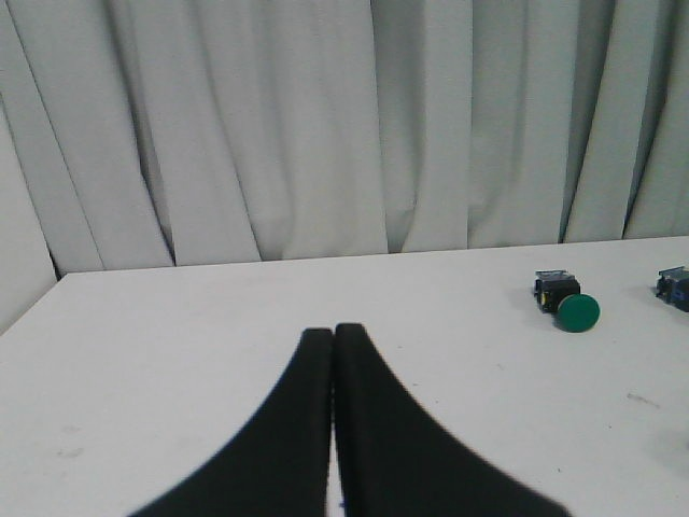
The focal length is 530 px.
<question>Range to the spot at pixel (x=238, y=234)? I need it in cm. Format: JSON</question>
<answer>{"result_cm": 69.8}</answer>
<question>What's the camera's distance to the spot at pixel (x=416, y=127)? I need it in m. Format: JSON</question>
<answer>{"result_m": 0.623}</answer>
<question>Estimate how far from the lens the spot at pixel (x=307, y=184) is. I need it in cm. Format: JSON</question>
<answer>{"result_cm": 66.2}</answer>
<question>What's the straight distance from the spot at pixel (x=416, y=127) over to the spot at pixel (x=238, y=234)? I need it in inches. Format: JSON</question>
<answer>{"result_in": 10.6}</answer>
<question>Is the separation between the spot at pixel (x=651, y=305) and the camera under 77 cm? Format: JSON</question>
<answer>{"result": true}</answer>
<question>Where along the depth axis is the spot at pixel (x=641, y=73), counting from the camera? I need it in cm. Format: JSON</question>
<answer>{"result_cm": 58.3}</answer>
